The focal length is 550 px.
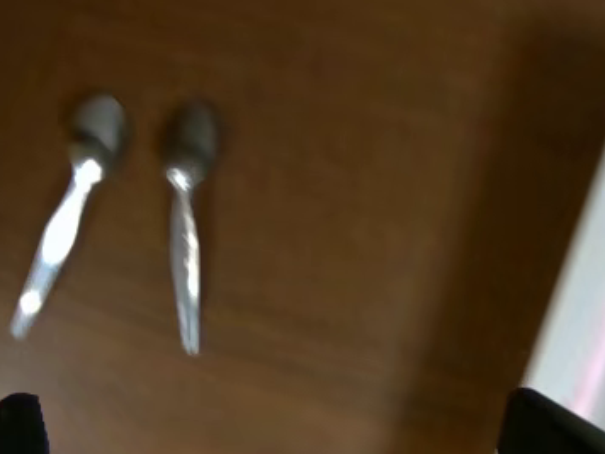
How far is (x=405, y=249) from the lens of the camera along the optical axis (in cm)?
28.2

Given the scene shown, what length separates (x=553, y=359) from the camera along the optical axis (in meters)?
0.236

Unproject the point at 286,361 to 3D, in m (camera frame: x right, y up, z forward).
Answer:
(-0.009, -0.070, 0.290)

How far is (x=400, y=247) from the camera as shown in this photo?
28.2 cm

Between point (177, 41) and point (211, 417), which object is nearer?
point (177, 41)

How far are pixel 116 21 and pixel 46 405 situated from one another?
20.9 centimetres

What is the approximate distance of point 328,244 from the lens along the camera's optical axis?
283 mm

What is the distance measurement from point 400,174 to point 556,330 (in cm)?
10.0

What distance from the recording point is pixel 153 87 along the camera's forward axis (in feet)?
0.907

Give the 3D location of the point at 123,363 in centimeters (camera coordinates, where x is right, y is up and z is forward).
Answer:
(-9.7, -7.3, 29.2)

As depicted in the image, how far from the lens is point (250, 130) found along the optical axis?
27.8 cm

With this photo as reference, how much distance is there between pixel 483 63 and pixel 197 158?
0.148m

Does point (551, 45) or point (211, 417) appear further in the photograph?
point (211, 417)

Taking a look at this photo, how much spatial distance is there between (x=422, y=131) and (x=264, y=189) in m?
0.083

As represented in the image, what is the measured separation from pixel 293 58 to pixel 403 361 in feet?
0.537

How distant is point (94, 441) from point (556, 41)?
31.6 centimetres

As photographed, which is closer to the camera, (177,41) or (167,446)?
(177,41)

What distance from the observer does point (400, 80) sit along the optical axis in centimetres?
27.3

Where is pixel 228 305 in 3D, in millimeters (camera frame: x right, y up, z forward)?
(-39, -41, 287)

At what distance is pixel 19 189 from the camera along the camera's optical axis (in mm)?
284

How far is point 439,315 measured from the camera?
28.5 centimetres
